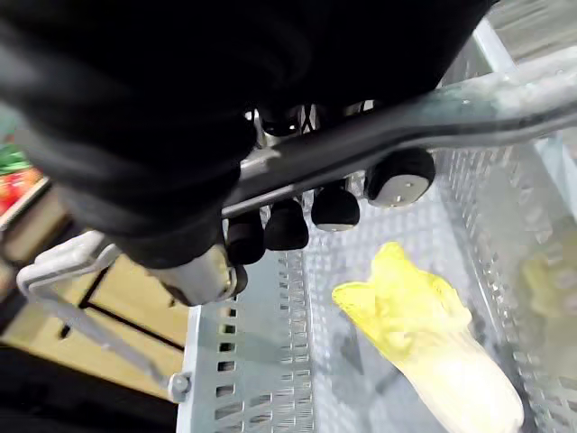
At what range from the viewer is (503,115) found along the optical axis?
0.069 m

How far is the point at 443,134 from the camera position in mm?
73

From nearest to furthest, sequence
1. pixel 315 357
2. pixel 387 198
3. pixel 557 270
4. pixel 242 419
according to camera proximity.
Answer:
pixel 387 198 → pixel 557 270 → pixel 242 419 → pixel 315 357

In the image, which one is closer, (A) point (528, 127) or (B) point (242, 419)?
(A) point (528, 127)

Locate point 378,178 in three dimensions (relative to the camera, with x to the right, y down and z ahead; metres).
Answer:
(0.030, -0.015, 0.085)

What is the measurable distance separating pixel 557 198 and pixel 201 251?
0.167 metres

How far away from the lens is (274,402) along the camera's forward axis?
0.260 metres

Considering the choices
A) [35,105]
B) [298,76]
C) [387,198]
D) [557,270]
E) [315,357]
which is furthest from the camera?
[315,357]

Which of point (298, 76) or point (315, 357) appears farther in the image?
point (315, 357)

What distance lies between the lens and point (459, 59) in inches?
7.33

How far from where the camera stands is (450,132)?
7.3cm

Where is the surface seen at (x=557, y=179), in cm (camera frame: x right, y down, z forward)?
(13.2, -2.3, 12.8)

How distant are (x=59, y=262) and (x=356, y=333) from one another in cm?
29.2

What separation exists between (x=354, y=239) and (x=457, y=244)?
0.373 feet

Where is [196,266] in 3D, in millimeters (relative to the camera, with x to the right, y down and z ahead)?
(-25, 11, 78)

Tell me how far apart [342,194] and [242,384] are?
0.198 meters

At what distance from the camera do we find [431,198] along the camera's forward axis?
1.059ft

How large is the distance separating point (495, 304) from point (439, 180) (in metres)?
0.147

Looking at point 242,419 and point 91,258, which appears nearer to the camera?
point 91,258

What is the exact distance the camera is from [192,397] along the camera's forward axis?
0.192 meters

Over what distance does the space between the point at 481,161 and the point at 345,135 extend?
0.623 feet

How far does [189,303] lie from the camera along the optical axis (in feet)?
0.312

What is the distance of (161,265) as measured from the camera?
73 millimetres
